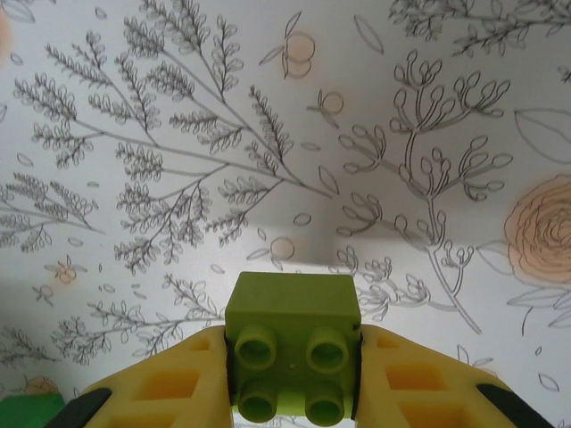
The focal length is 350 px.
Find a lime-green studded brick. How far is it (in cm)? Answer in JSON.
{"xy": [292, 323], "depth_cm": 8.0}
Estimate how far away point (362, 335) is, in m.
0.085
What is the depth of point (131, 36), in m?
0.117
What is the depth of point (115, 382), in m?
0.066
